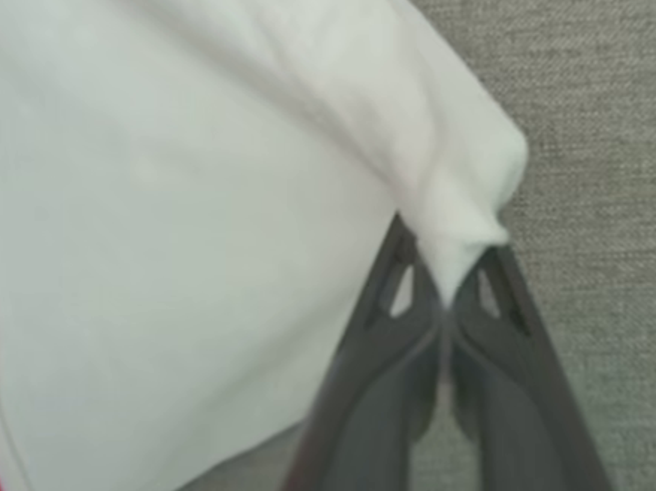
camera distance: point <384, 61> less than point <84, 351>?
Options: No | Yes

Yes

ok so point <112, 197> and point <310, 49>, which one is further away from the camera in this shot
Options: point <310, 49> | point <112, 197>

point <112, 197>

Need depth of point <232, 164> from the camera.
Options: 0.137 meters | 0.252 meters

0.137 meters

